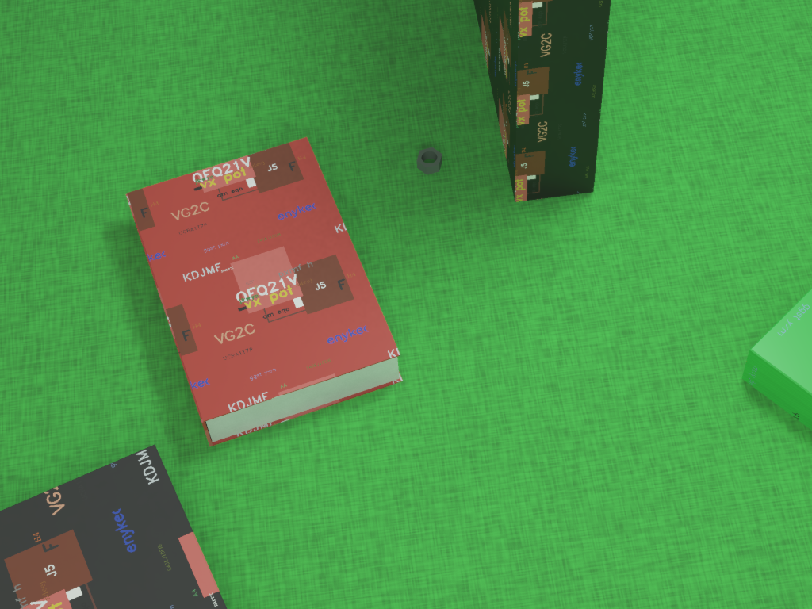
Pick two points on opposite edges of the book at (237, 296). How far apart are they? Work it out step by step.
Real span ≈ 12.8 cm
Endpoints: (167, 320), (357, 256)
Span in pixels = √((357 - 167)² + (320 - 256)²) = 200 px
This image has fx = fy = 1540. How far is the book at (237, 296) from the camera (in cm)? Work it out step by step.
Distance from the camera = focal length × real span / span in pixels = 1540 × 12.8 / 200 = 98.6 cm
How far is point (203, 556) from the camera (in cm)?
88.3
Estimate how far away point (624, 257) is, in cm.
102.3
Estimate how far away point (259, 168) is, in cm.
103.7
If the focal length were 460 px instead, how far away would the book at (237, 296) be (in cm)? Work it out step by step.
Distance from the camera = focal length × real span / span in pixels = 460 × 12.8 / 200 = 29.4 cm
